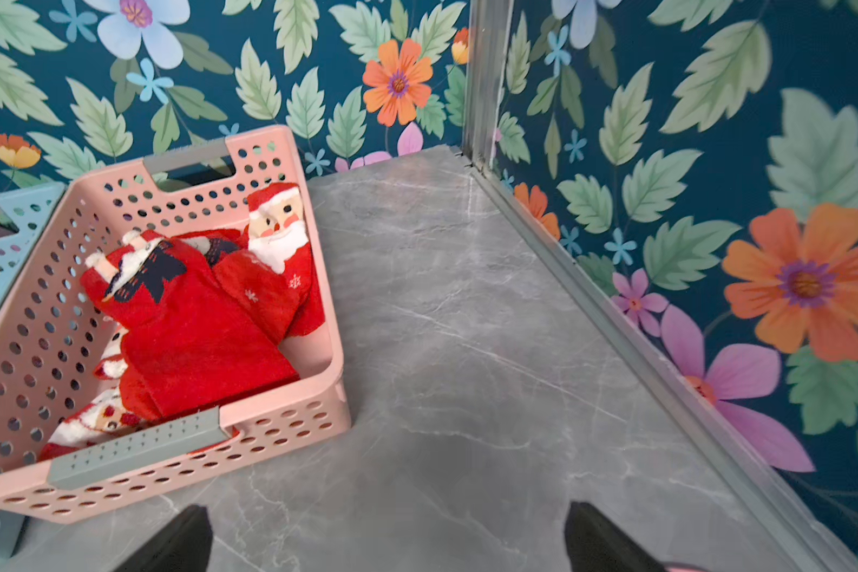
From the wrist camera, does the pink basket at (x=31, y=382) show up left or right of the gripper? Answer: left
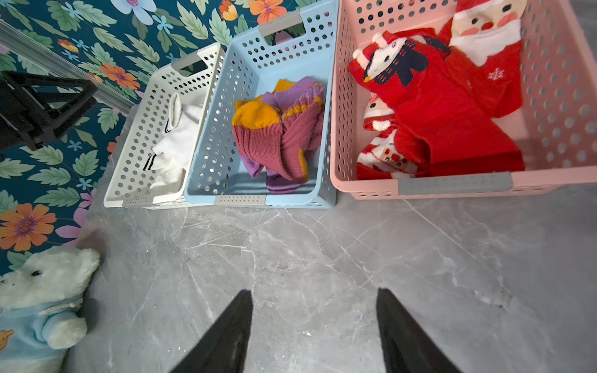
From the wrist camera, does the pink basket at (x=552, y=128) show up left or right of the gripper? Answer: right
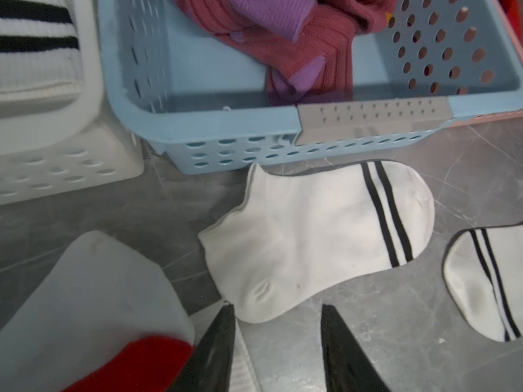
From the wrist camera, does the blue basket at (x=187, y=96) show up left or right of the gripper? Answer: left
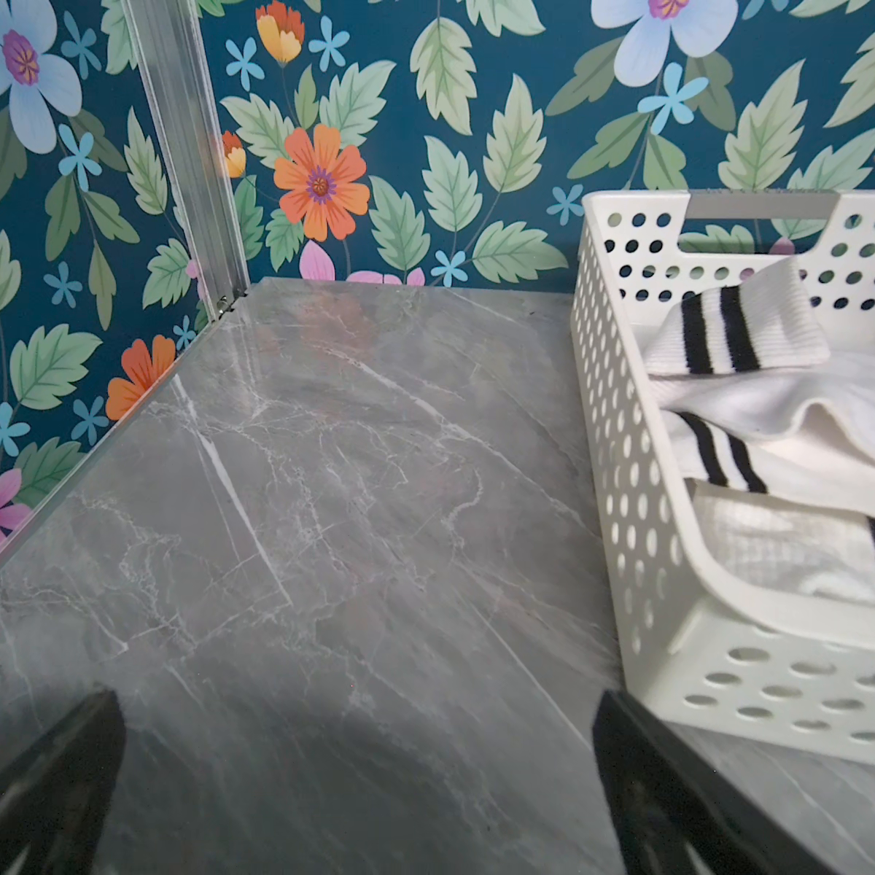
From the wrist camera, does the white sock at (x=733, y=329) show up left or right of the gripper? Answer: right
